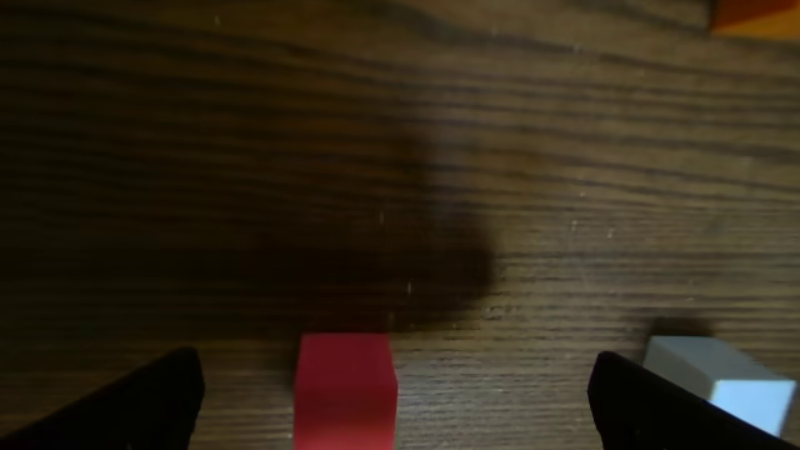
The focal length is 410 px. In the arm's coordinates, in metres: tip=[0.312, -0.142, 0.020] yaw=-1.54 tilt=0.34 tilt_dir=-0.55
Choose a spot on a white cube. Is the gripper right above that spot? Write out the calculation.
White cube: at (724, 383)
Where the gripper would land: (382, 333)
Gap right in the picture ≈ 0.098 m
Gap up in the picture ≈ -0.013 m
Picture right, in the arm's axes = (cos(yaw), sin(yaw)) = (cos(-1.54), sin(-1.54)) = (0.031, -1.000)
Picture up, in the arm's axes = (-sin(yaw), cos(yaw)) = (1.000, 0.031)
Move = gap right × picture right + gap up × picture up = 0.098 × (0.031, -1.000) + (-0.013) × (1.000, 0.031) = (-0.010, -0.098) m
New position = tip + move = (0.312, -0.142) + (-0.010, -0.098) = (0.302, -0.240) m
Length of the move = √((-0.010)² + (-0.098)²) = 0.099 m
Lined up (within 0.02 m)? 0.099 ≥ 0.02, so no
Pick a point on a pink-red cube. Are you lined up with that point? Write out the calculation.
Pink-red cube: at (346, 388)
Where the gripper would land: (382, 333)
Gap right in the picture ≈ -0.010 m
Gap up in the picture ≈ -0.005 m
Picture right, in the arm's axes = (cos(yaw), sin(yaw)) = (cos(-1.54), sin(-1.54)) = (0.031, -1.000)
Picture up, in the arm's axes = (-sin(yaw), cos(yaw)) = (1.000, 0.031)
Move = gap right × picture right + gap up × picture up = -0.010 × (0.031, -1.000) + (-0.005) × (1.000, 0.031) = (-0.005, 0.010) m
New position = tip + move = (0.312, -0.142) + (-0.005, 0.010) = (0.307, -0.132) m
Length of the move = √((-0.005)² + 0.010²) = 0.011 m
Lined up (within 0.02 m)? 0.011 < 0.02, so yes
